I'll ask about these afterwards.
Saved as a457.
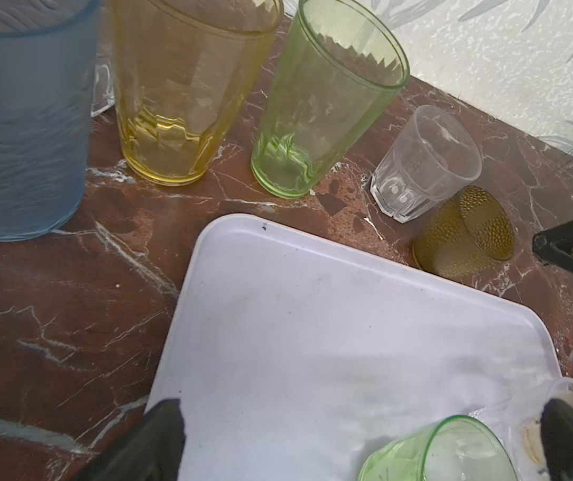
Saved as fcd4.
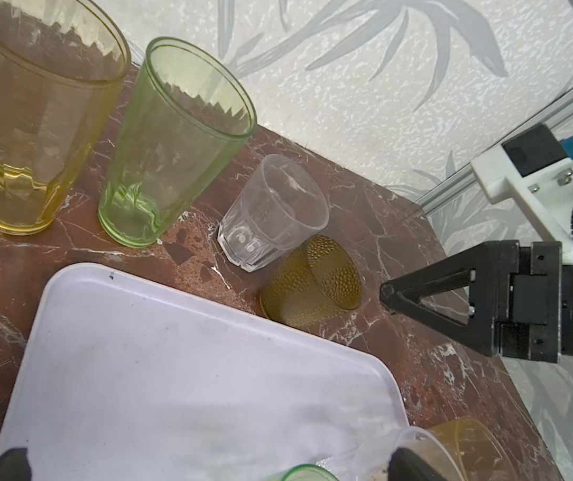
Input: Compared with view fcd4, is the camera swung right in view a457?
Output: No.
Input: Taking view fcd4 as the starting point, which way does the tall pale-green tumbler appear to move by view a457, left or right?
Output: Right.
